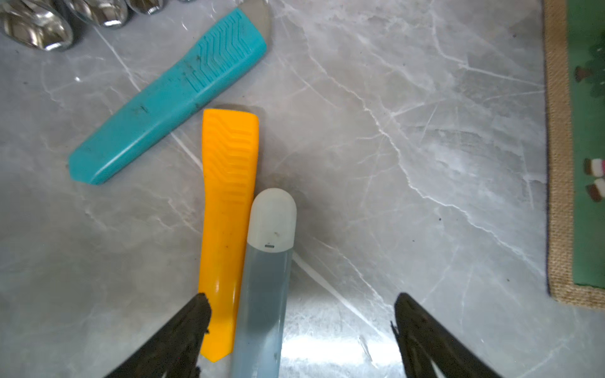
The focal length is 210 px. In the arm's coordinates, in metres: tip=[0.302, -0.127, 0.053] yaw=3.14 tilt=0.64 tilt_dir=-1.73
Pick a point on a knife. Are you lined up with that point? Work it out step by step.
Knife: pixel (262, 295)
Spot straight below the gripper: (294, 281)
Gap right in the picture ≈ -0.019 m
Gap up in the picture ≈ -0.003 m
Picture right, in the arm's axes = (cos(yaw), sin(yaw)) = (cos(3.14), sin(3.14)) = (-1.000, 0.002)
Picture up, in the arm's axes = (-sin(yaw), cos(yaw)) = (-0.002, -1.000)
Move = gap right × picture right + gap up × picture up = -0.019 × (-1.000, 0.002) + (-0.003) × (-0.002, -1.000) = (0.019, 0.003) m
New position = tip + move = (0.302, -0.127) + (0.019, 0.003) = (0.321, -0.124) m
Length of the move = √(0.019² + 0.003²) = 0.019 m
Lined up (within 0.02 m)? 0.019 < 0.02, so yes
